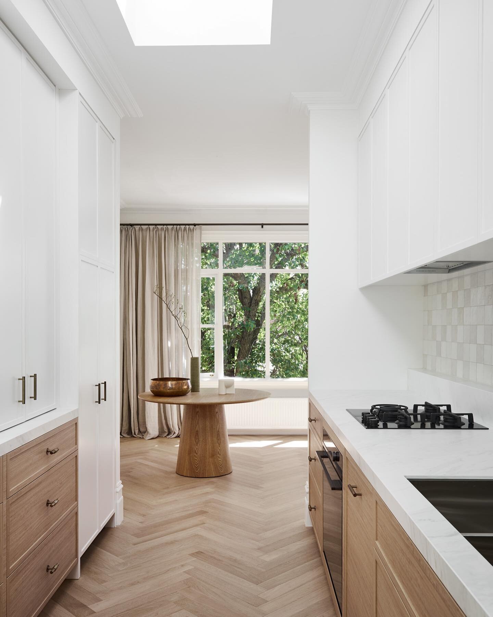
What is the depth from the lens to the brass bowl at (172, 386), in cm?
425.0
